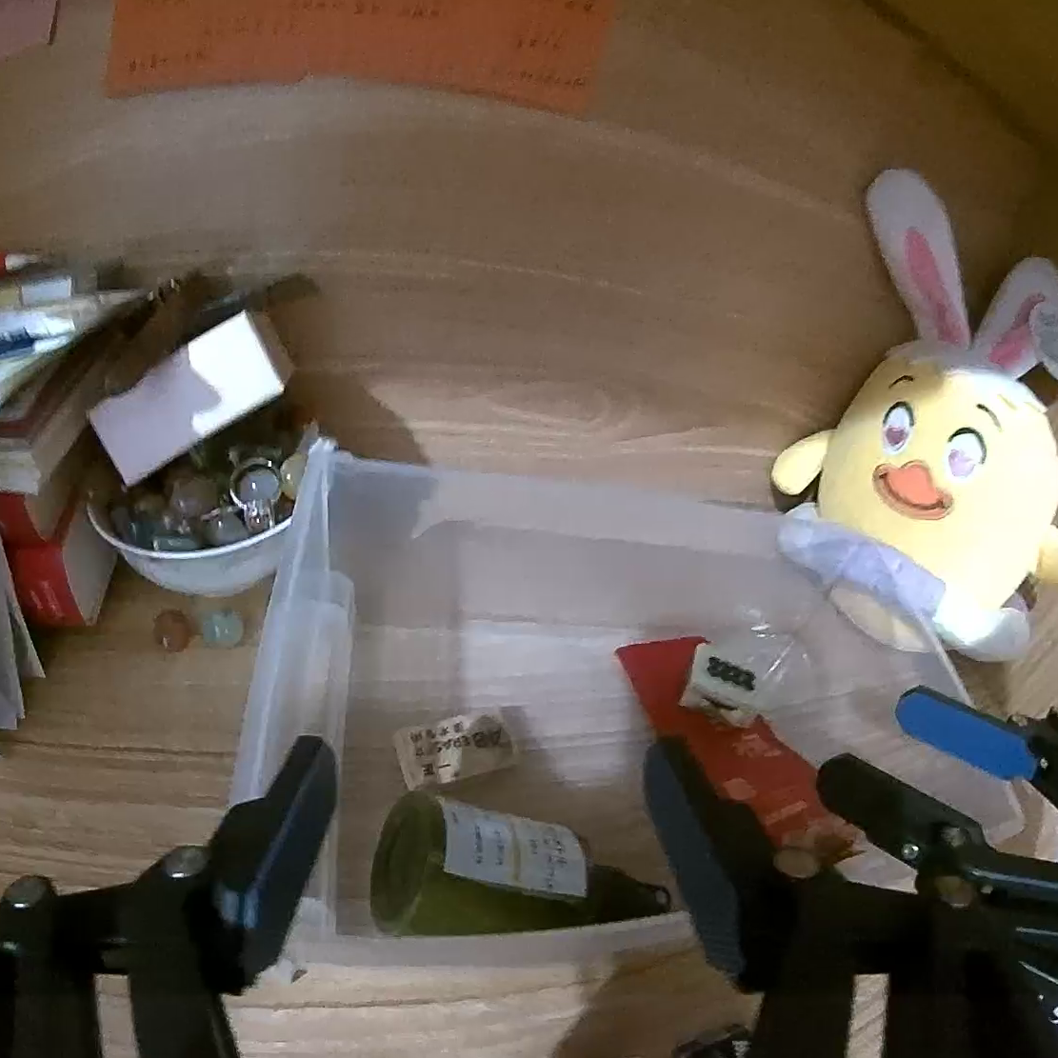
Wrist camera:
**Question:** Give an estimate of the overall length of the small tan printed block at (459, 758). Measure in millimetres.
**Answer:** 41 millimetres

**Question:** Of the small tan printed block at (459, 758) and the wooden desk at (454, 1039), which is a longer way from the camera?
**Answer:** The small tan printed block

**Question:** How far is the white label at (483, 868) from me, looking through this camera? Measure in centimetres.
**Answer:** 13.9 centimetres

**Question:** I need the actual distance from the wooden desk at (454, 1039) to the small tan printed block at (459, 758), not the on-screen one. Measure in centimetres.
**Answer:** 9.6 centimetres

